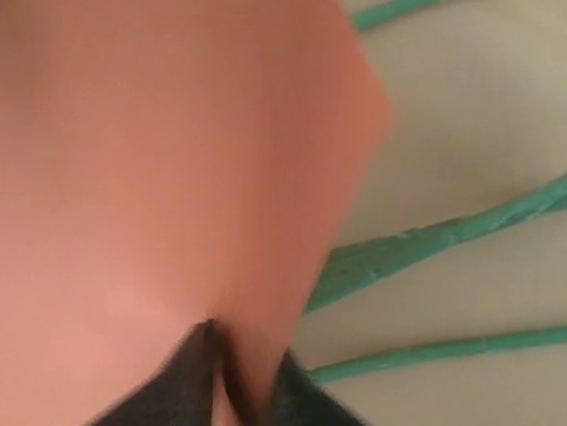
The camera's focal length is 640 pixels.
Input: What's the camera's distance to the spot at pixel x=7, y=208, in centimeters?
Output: 17.7 centimeters
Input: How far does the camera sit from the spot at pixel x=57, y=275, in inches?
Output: 7.1 inches
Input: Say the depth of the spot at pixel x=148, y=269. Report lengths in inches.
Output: 7.1 inches
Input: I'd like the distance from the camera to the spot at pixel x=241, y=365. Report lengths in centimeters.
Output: 13.8 centimeters
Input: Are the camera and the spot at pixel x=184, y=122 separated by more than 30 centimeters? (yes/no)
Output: no
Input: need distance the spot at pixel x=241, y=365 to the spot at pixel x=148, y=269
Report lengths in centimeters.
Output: 5.3 centimeters
